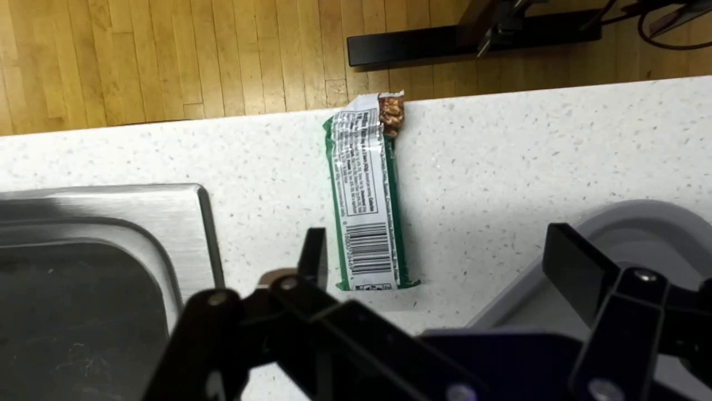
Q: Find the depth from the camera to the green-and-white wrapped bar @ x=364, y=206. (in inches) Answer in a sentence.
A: The distance from the camera to the green-and-white wrapped bar @ x=364, y=206 is 9.8 inches.
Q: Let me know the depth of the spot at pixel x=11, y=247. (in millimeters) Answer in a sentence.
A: The range from the camera to the spot at pixel x=11, y=247 is 297 millimeters.
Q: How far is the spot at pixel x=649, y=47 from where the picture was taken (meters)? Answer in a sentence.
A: The spot at pixel x=649, y=47 sits 1.038 meters from the camera.
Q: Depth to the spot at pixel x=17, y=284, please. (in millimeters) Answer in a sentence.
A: The estimated depth of the spot at pixel x=17, y=284 from the camera is 304 millimeters.
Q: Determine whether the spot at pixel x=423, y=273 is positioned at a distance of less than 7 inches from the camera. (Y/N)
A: N
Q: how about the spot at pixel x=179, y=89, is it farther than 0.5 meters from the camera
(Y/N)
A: Y
